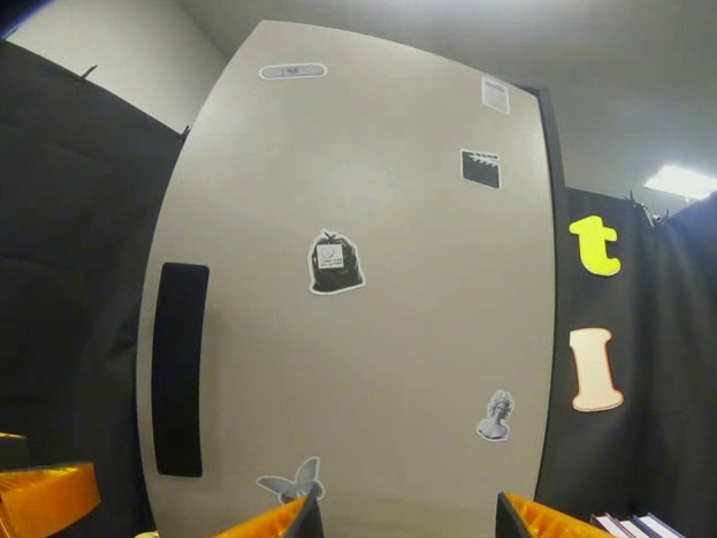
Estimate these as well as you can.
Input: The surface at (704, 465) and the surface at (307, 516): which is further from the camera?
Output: the surface at (704, 465)
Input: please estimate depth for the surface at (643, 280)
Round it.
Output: 100 cm
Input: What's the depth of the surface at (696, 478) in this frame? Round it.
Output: 50 cm
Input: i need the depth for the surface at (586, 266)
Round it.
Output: 106 cm
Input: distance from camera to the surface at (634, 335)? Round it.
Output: 89 cm
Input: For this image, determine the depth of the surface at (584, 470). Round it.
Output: 69 cm
